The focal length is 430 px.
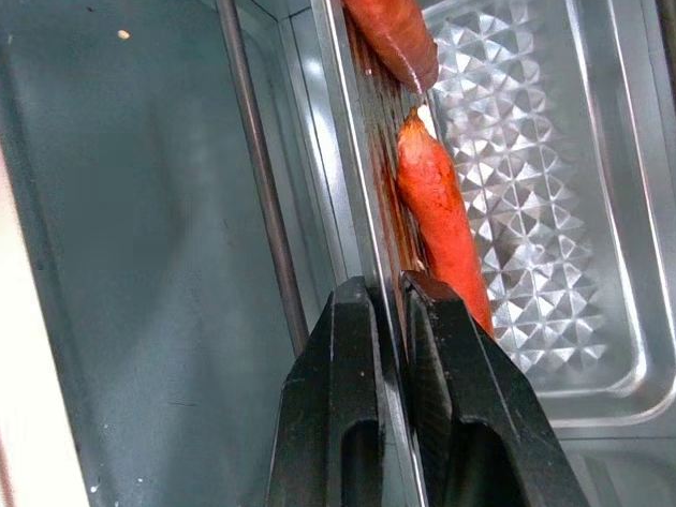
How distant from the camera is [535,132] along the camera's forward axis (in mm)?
203

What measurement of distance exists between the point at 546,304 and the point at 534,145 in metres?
0.078

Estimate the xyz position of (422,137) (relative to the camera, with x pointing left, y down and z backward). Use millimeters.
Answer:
(-24, -34, -123)

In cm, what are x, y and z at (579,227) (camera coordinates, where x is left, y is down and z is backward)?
(-11.5, -1.2, -20.1)

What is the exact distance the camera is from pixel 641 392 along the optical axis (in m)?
0.196

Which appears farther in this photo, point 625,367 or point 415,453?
point 625,367

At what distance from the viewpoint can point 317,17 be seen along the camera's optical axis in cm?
9.5

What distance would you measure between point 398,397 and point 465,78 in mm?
186

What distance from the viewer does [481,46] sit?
210 mm

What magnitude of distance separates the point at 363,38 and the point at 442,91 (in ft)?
0.412

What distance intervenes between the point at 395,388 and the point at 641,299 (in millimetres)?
173

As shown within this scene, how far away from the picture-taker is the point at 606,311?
0.199 meters

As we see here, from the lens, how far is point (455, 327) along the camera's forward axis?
2.77 inches

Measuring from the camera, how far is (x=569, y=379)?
0.679 ft

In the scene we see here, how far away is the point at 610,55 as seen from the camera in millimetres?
182

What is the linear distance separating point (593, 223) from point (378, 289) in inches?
6.40

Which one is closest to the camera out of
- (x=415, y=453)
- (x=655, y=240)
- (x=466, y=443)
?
(x=466, y=443)

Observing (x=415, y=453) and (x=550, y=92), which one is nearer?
(x=415, y=453)

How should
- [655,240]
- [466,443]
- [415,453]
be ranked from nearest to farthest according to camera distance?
[466,443] → [415,453] → [655,240]

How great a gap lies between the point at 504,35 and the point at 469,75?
2.3 cm

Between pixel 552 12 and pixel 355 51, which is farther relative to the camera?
pixel 552 12

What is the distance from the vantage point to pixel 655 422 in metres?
0.194

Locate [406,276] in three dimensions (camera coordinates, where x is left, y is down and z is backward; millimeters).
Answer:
(-14, 5, -89)
